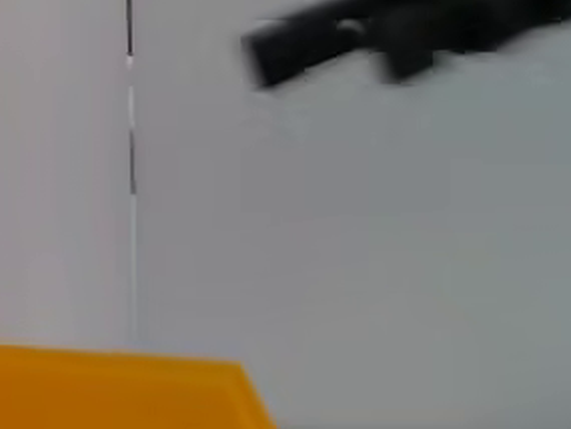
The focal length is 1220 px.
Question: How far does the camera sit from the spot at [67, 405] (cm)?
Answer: Around 53.7 centimetres.

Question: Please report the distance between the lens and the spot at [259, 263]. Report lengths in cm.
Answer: Around 87.2 centimetres.

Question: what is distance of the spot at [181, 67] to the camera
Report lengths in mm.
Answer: Around 883 millimetres.

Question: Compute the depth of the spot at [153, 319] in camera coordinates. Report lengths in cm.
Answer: Around 89.9 centimetres.

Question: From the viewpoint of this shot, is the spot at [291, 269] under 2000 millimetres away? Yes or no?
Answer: Yes.

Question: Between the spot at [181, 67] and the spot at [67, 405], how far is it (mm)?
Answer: Around 394 millimetres.

